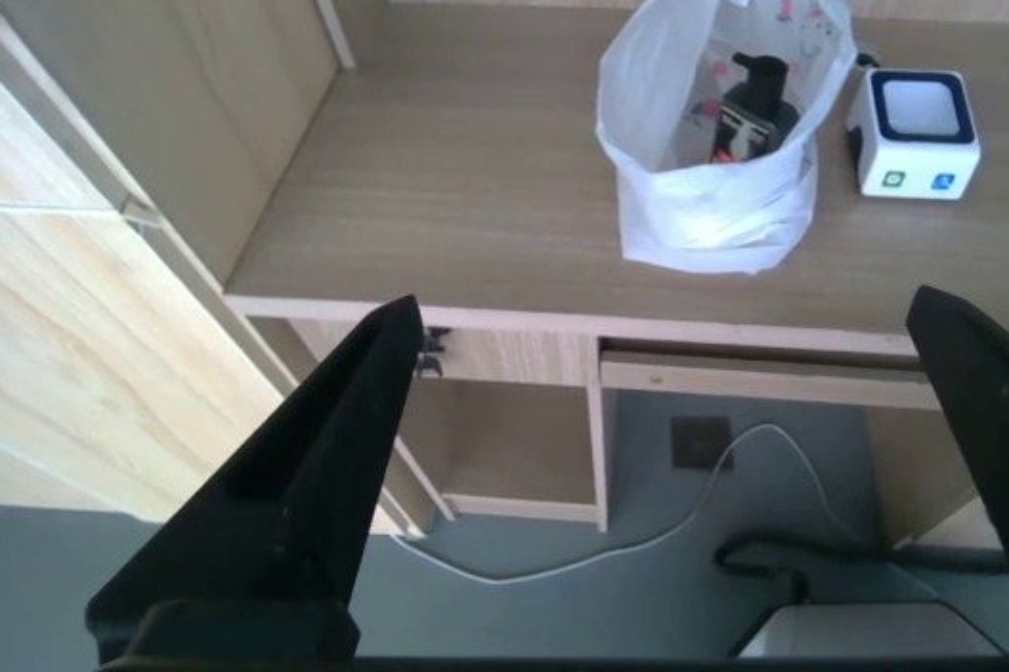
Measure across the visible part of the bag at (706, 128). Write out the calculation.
Actual size ≈ 16.6 cm
Edges: (597, 128), (815, 128)
Size in the image = 815 - 597 = 218 px
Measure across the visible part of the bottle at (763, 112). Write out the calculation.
Actual size ≈ 5.8 cm
Edges: (723, 105), (797, 118)
Size in the image = sqrt((797 - 723)^2 + (118 - 105)^2) = 75 px
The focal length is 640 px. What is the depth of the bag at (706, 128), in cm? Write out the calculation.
Depth = focal length * actual size / size in the image = 640 * 16.6 / 218 = 48.7 cm
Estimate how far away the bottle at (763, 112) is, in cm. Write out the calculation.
Depth = focal length * actual size / size in the image = 640 * 5.8 / 75 = 49.5 cm
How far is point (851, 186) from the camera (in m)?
0.590
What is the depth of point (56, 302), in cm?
52.3
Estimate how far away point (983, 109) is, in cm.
65.5
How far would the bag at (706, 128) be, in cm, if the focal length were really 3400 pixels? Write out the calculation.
Depth = focal length * actual size / size in the image = 3400 * 16.6 / 218 = 258.9 cm
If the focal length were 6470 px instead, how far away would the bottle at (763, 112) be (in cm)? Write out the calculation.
Depth = focal length * actual size / size in the image = 6470 * 5.8 / 75 = 500.3 cm
